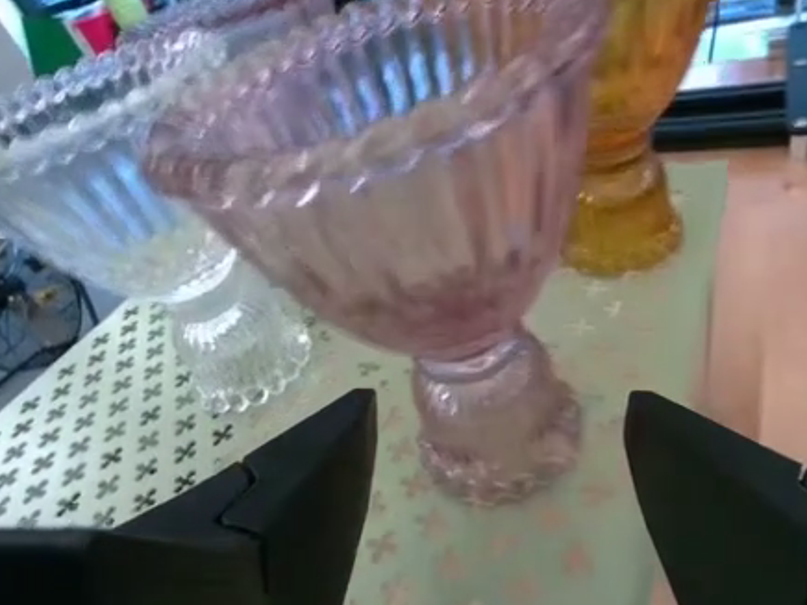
I need to line up with the ribbed mauve holder seen at x=371, y=150. How far sideways? Roughly is fine. Use a full sentence.
Answer:
The off-center distance of the ribbed mauve holder seen at x=371, y=150 from the gripper centerline is 2 centimeters to the left.
Gripper-frame vertical error to the ribbed mauve holder seen at x=371, y=150? Roughly is fine. Use a full sentence.
Answer:
Seen from the wrist camera, the ribbed mauve holder seen at x=371, y=150 sits off the gripper axis vertically, at 5 centimeters up.
